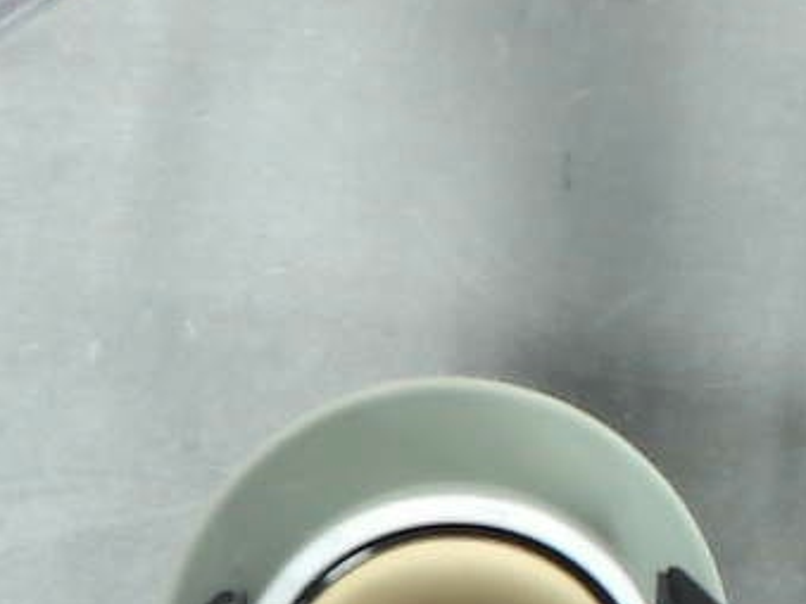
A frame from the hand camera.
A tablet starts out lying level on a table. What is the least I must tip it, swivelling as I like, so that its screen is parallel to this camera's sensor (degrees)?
approximately 15°

